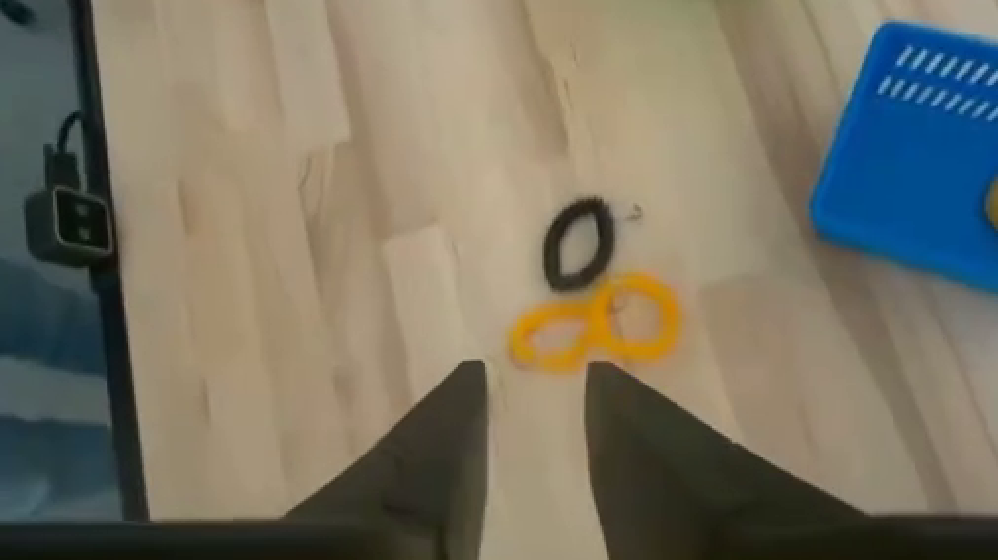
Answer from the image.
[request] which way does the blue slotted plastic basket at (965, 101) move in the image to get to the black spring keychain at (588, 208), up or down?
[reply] down
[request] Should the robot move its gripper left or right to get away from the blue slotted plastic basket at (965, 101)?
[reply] left
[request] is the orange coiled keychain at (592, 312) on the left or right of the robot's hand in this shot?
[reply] right
